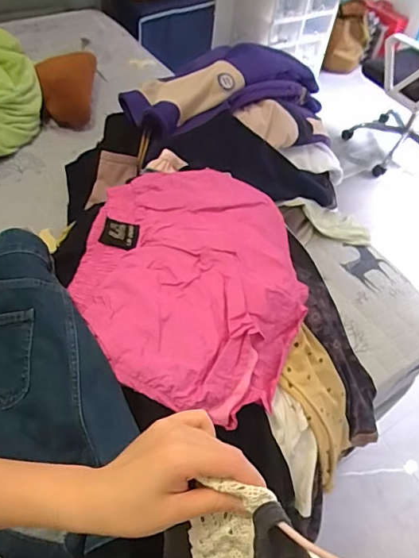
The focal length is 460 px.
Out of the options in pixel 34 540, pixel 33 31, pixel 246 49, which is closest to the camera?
pixel 34 540

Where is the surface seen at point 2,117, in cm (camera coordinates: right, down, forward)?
(-60.8, -47.4, 133.8)

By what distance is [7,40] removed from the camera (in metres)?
1.563

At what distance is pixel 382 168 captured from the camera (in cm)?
237.0

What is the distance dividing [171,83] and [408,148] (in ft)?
5.667

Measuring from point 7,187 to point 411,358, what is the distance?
1.137m

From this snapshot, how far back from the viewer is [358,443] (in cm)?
103.4

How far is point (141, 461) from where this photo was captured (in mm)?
297

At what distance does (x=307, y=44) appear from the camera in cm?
257.5

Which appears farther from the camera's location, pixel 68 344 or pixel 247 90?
pixel 247 90

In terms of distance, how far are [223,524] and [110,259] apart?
44.6cm

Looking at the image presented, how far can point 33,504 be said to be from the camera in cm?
30.5

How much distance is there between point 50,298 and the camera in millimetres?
592

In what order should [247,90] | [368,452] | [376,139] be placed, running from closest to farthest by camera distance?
[247,90] → [368,452] → [376,139]

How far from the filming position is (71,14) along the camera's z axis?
6.845 feet

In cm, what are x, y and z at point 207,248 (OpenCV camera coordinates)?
(-0.4, -4.7, 72.0)

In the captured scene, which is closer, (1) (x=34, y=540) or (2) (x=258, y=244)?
(1) (x=34, y=540)

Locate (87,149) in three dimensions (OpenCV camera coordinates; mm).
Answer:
(-355, -374, 1321)

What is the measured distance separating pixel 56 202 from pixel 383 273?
2.924ft

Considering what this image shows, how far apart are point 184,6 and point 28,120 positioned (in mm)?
1264

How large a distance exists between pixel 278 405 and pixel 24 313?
39.3 cm

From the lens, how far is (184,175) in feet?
2.830

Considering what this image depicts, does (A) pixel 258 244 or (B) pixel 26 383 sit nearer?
(B) pixel 26 383
